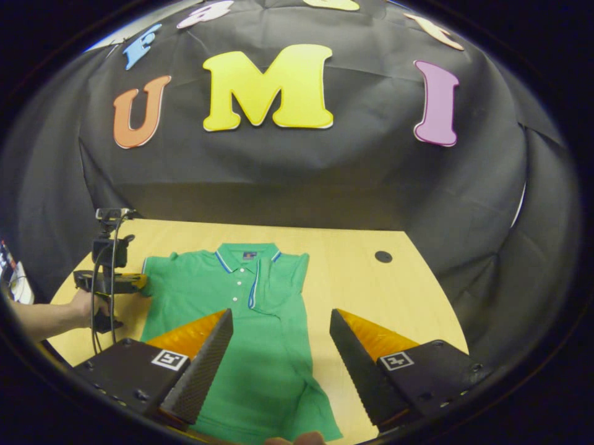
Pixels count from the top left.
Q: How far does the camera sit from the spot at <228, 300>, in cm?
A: 35.6 cm
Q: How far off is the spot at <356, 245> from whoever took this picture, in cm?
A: 57.9 cm
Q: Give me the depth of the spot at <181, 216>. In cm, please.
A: 61.2 cm
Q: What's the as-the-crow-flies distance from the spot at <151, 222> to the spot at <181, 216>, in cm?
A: 15.0 cm
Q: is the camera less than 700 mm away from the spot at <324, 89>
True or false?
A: True
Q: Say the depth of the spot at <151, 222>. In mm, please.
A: 606 mm
